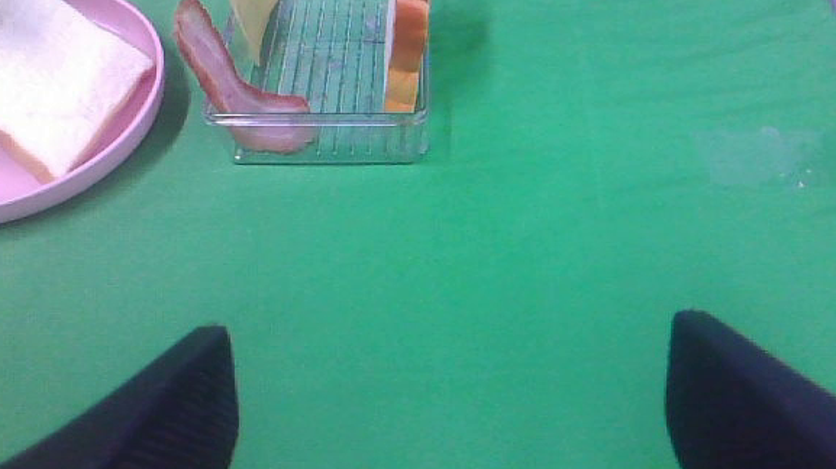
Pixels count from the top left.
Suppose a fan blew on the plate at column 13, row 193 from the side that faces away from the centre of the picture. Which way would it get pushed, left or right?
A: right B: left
A: right
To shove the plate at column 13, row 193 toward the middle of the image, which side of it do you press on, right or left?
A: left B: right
A: left
